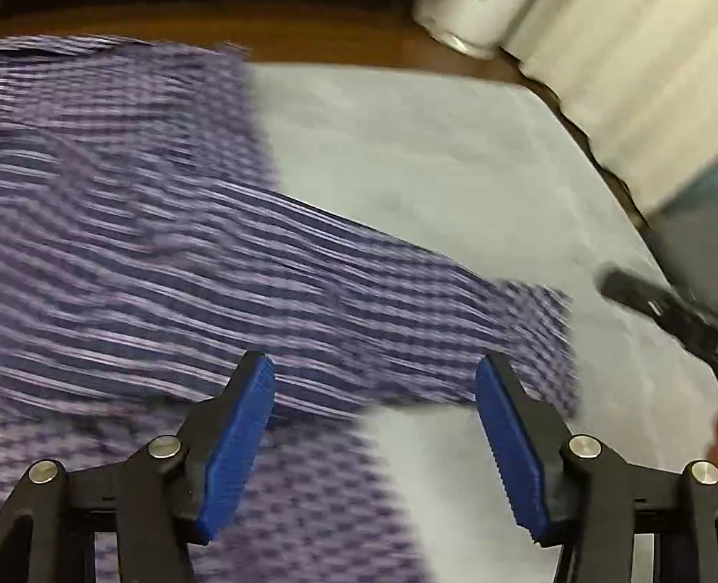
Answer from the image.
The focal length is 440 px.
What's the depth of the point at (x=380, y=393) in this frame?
Close to 21.3 cm.
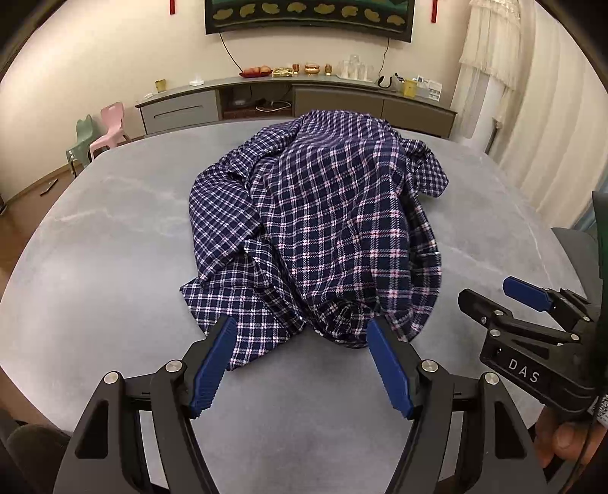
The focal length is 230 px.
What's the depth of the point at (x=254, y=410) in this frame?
Close to 16.0 cm.
